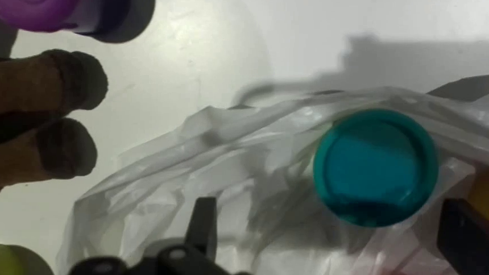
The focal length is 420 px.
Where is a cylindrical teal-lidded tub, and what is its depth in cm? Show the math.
Position in the image: (375, 167)
Edge pixels: (313, 167), (438, 167)
Apparent span = 438 - 313 = 125 px
Physical span ≈ 5.1 cm
Depth = focal length × physical span / apparent span = 420 × 5.1 / 125 = 17.1 cm
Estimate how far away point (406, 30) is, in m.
0.212
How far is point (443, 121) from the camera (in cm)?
18.5
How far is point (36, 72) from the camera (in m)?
0.202
